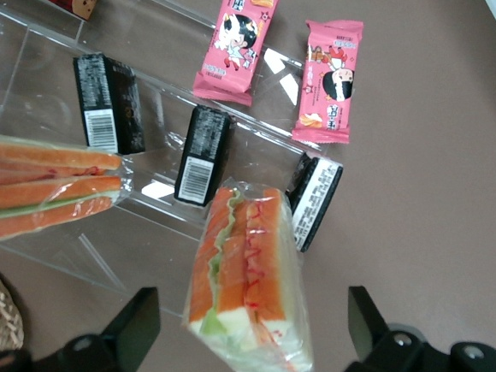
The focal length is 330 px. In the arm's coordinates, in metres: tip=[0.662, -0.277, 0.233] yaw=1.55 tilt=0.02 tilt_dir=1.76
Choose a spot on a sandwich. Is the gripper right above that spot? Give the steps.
Sandwich: at (243, 270)
Spot straight below the gripper: (256, 290)
Offset right in the image ≈ -0.007 m
Offset up in the image ≈ 0.006 m
Image right, in the arm's axes = (cos(yaw), sin(yaw)) = (cos(1.55), sin(1.55)) = (0.021, 1.000)
Image up, in the arm's axes = (-sin(yaw), cos(yaw)) = (-1.000, 0.021)
Move = offset right · image right + offset up · image up = -0.007 · (0.021, 1.000) + 0.006 · (-1.000, 0.021) = (-0.006, -0.007) m
Goal = tip + move = (0.662, -0.277) + (-0.006, -0.007) = (0.656, -0.284) m
Distance to move = √((-0.006)² + (-0.007)²) = 0.009 m
Lined up (within 0.02 m)? 0.009 < 0.02, so yes
